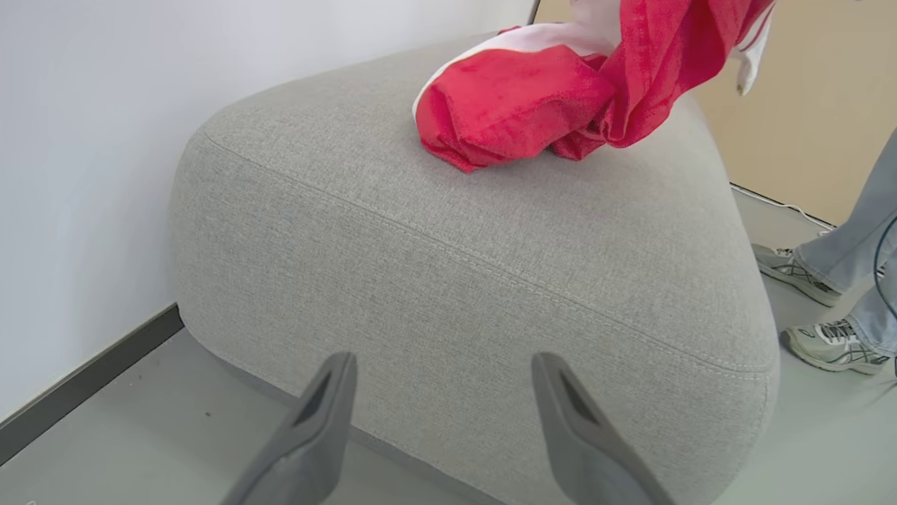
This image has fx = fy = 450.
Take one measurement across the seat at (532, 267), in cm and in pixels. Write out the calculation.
Physical size ≈ 47.3 cm
Endpoints: (219, 111), (778, 391)
Size in pixels = √((778 - 219)² + (391 - 111)²) = 625 px
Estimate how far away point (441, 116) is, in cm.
32.6
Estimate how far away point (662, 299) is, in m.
0.30
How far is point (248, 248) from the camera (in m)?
0.34
